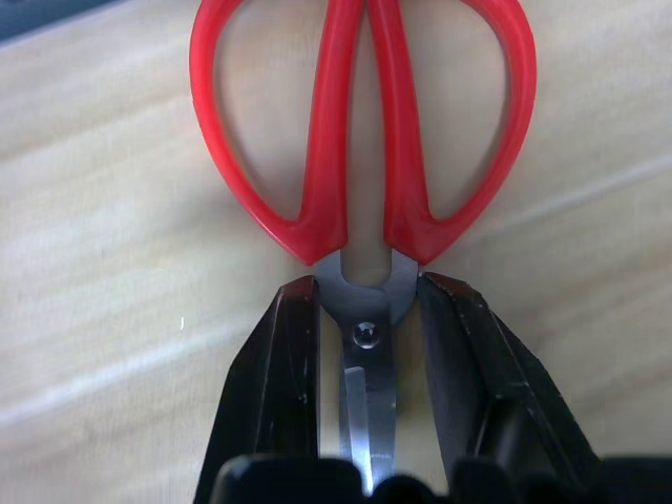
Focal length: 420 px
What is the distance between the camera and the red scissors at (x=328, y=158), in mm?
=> 109
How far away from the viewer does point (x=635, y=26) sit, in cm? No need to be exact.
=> 12
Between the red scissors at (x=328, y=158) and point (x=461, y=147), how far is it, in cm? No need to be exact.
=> 4
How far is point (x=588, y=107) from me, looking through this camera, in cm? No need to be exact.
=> 11
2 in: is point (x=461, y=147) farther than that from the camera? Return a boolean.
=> True
